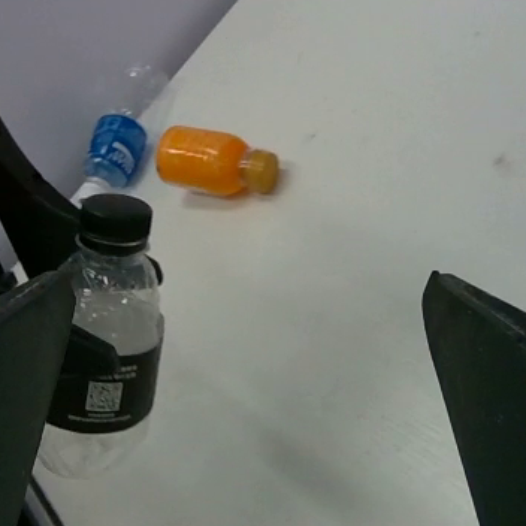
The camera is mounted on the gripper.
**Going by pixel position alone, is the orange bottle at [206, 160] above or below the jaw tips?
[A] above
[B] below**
A

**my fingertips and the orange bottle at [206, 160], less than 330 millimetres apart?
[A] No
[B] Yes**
A

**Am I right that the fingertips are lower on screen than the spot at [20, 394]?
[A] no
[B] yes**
A

